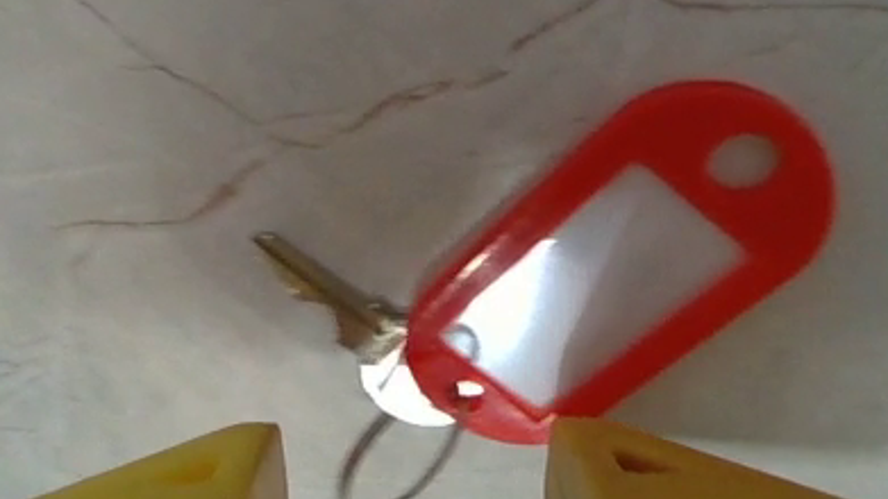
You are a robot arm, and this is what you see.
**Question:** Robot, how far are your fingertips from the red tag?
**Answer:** 3.3 cm

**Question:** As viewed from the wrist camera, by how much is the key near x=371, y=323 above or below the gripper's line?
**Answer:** up 1.0 cm

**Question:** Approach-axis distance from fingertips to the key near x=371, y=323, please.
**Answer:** 1.2 cm

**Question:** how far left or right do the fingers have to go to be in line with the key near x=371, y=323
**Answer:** left 0.5 cm

